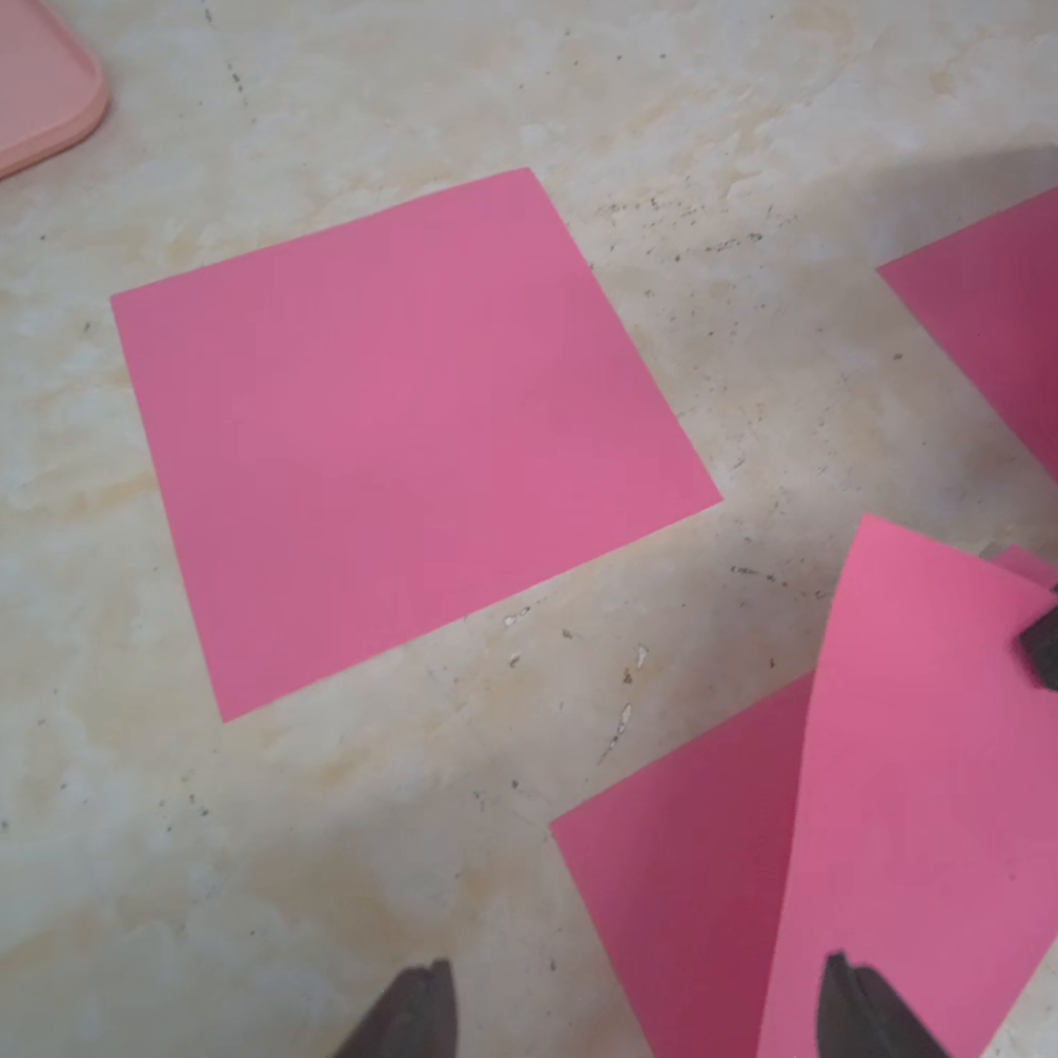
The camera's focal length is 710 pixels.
<question>What does the pink paper @ column 413, row 429 measure across?</question>
<answer>~18.3 cm</answer>
<question>So how far away from us is the pink paper @ column 413, row 429 in this picture?</question>
<answer>~26.7 cm</answer>
